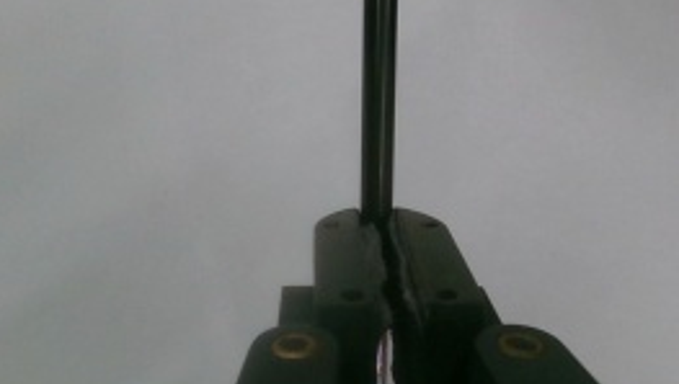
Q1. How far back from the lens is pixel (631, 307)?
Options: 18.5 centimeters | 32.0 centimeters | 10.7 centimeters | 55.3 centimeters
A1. 18.5 centimeters

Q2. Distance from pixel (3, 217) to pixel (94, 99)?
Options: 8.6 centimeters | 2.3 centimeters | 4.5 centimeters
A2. 4.5 centimeters

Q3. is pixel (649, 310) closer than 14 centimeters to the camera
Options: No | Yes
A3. No

